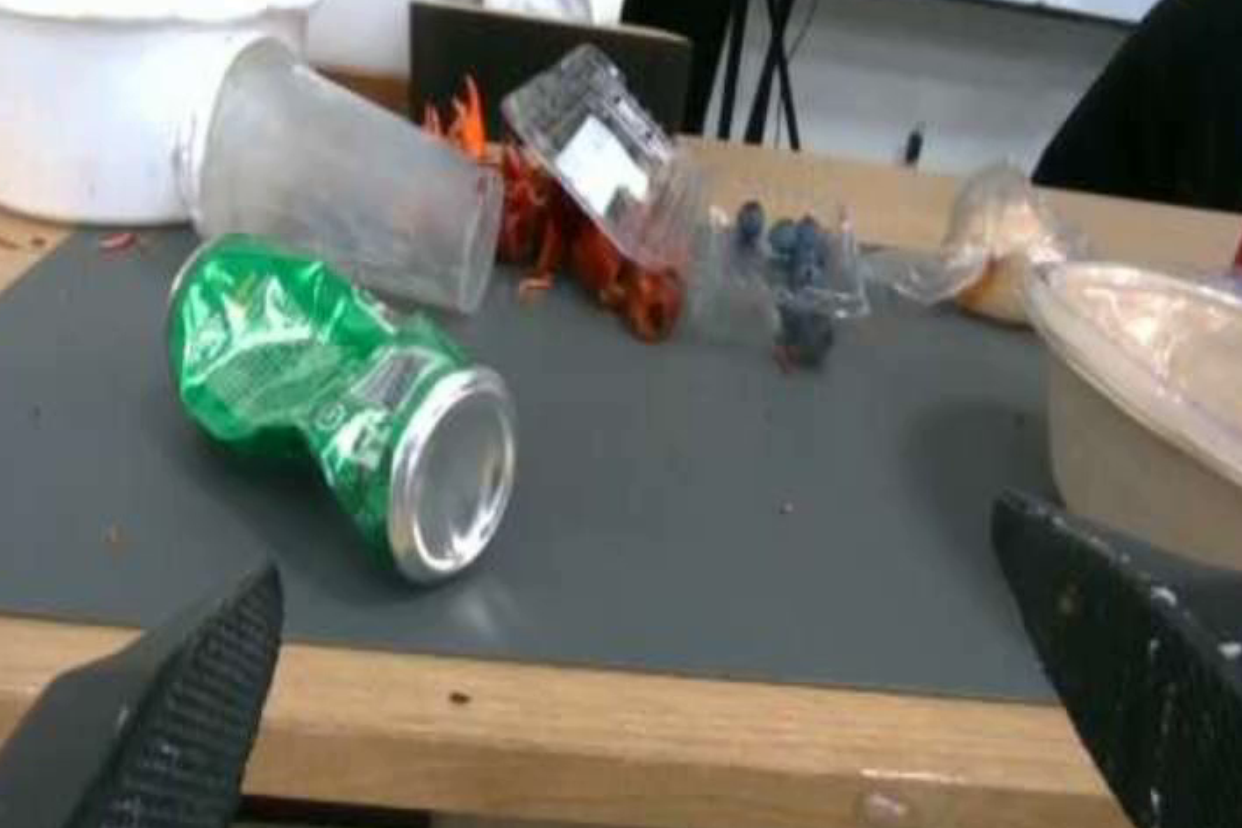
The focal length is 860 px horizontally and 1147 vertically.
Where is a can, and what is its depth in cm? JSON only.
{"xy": [342, 404], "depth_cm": 27.2}
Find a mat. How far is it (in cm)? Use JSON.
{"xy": [702, 525], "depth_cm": 32.5}
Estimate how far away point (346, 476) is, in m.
0.26
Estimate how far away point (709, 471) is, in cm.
35.5
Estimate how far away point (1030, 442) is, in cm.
41.3
